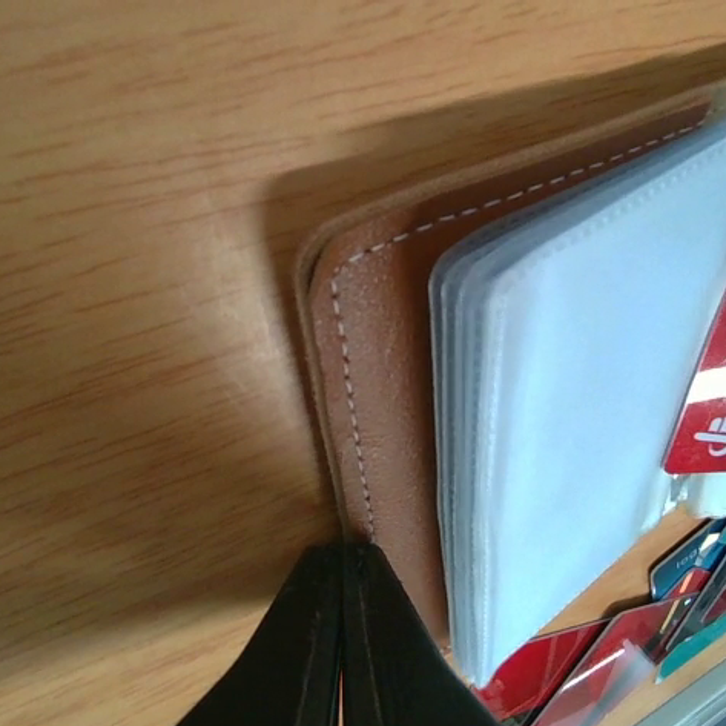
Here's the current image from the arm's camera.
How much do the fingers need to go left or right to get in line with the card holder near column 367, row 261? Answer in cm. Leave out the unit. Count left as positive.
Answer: -0.3
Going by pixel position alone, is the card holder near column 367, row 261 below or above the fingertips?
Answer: above
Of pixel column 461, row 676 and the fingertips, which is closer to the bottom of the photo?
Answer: pixel column 461, row 676
